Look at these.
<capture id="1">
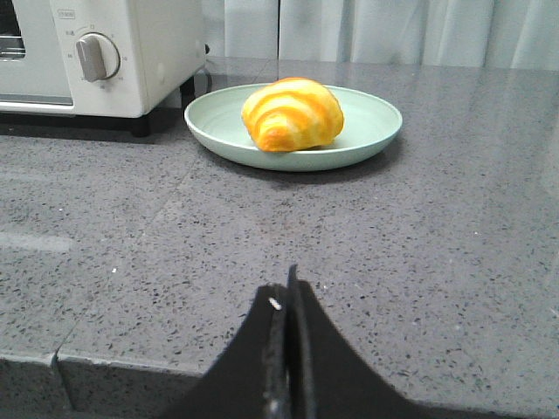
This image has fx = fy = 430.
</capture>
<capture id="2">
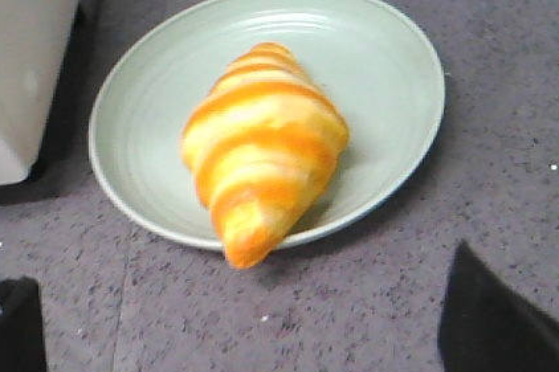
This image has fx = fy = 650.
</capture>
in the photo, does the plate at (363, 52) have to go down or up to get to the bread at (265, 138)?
down

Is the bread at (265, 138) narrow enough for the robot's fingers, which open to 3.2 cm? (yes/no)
no

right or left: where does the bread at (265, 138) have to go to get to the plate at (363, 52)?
right

